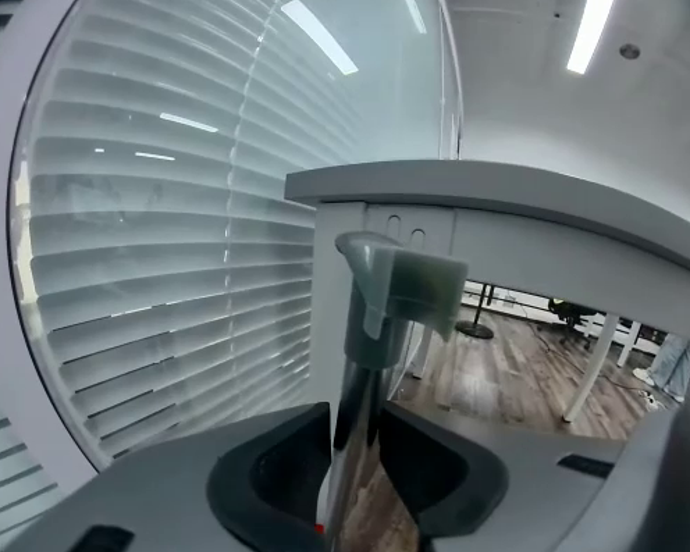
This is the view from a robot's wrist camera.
What's the depth of the point at <547, 319> in this frame? I need it in cm. A rough figure will do.
197 centimeters

Work out which of the point at <316, 327> and the dustpan handle at <362, 363> is closer to the camera.
the dustpan handle at <362, 363>

Find the real distance, not the image one, between the dustpan handle at <362, 363> and the point at <191, 242>. I need it in cm. A rough figure will do.
15 centimeters

How far apart are the point at <461, 164> and the point at <547, 319> in real space, point to point? I need it in cm. A rough figure will do.
316 centimeters

Compare the point at <239, 370> with the point at <507, 135>: which one is closer to the camera?
the point at <239, 370>

